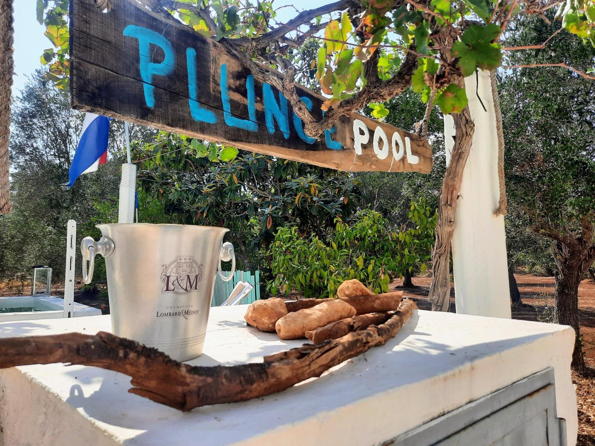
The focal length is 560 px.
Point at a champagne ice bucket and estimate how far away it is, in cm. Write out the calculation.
Location: (160, 281)
Edges: (113, 224), (204, 342)
Apparent size = sqrt((204 - 113)^2 + (342 - 224)^2) = 149 px
Real size: about 23.9 cm
Depth = focal length * real size / apparent size = 560 * 23.9 / 149 = 89.8 cm
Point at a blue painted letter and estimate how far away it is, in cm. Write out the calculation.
Location: (147, 57)
Edges: (145, 28), (154, 105)
Apparent size = sqrt((154 - 145)^2 + (105 - 28)^2) = 78 px
Real size: about 16.2 cm
Depth = focal length * real size / apparent size = 560 * 16.2 / 78 = 116.3 cm
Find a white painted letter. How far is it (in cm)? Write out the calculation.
Location: (360, 135)
Edges: (359, 154), (360, 120)
Apparent size = sqrt((360 - 359)^2 + (154 - 120)^2) = 34 px
Real size: about 10.3 cm
Depth = focal length * real size / apparent size = 560 * 10.3 / 34 = 169.6 cm
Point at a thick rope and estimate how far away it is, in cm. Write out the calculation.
Location: (500, 147)
Edges: (494, 69), (502, 214)
Apparent size = sqrt((502 - 494)^2 + (214 - 69)^2) = 145 px
Real size: about 43.4 cm
Depth = focal length * real size / apparent size = 560 * 43.4 / 145 = 167.6 cm
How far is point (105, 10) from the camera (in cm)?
108.7
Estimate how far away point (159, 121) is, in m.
1.169
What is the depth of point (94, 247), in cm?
90.8
